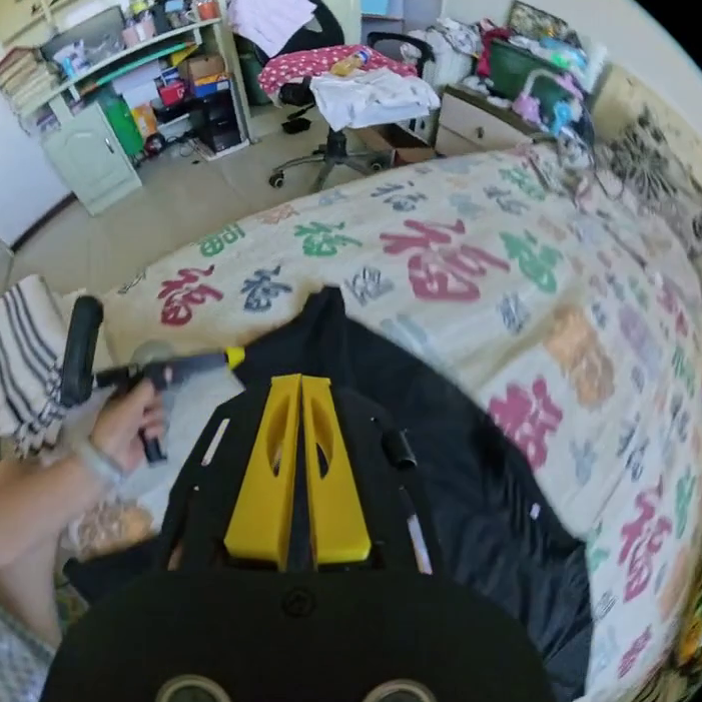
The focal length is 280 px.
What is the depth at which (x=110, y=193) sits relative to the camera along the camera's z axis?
4.708ft

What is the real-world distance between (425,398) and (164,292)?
460mm

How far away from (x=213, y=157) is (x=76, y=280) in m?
1.309

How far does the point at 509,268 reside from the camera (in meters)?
0.514

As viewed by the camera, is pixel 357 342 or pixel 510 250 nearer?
pixel 357 342

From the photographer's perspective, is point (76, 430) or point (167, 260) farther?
point (167, 260)

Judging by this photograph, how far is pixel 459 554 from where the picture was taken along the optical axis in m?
0.274

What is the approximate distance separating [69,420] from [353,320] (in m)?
0.442

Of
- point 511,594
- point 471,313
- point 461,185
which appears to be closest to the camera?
point 511,594

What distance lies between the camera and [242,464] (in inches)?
2.80

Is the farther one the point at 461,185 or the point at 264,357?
the point at 461,185

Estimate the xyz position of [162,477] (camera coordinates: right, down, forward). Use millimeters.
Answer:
(-246, 163, 288)

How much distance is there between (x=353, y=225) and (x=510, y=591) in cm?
64.3

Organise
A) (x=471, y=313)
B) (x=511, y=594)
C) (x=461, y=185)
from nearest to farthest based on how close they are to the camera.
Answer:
(x=511, y=594) < (x=471, y=313) < (x=461, y=185)

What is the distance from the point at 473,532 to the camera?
28.8 cm

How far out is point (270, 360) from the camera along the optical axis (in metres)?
0.371

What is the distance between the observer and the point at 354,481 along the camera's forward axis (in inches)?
2.82

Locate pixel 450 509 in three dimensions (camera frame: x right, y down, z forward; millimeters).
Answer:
(128, 187, 300)

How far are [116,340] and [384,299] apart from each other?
0.457 meters

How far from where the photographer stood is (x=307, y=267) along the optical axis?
0.462 meters

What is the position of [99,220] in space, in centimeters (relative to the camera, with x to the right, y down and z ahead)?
(-176.1, -104.2, 140.5)

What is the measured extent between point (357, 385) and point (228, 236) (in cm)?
38.3

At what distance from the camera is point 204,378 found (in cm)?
35.7
